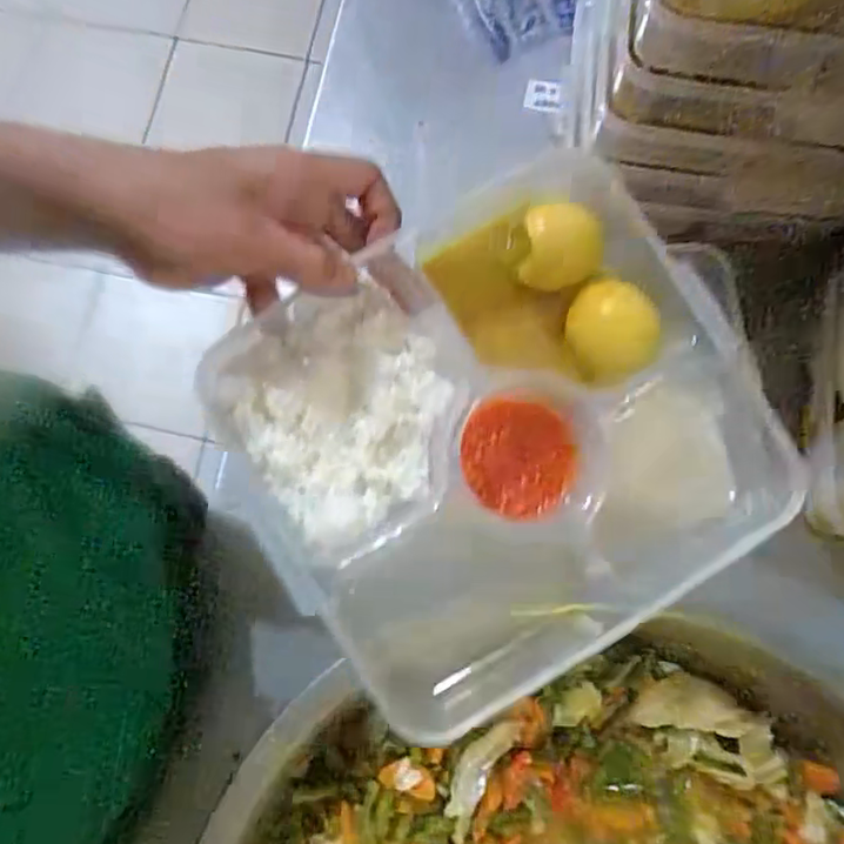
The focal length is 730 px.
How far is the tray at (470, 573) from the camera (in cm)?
37.3
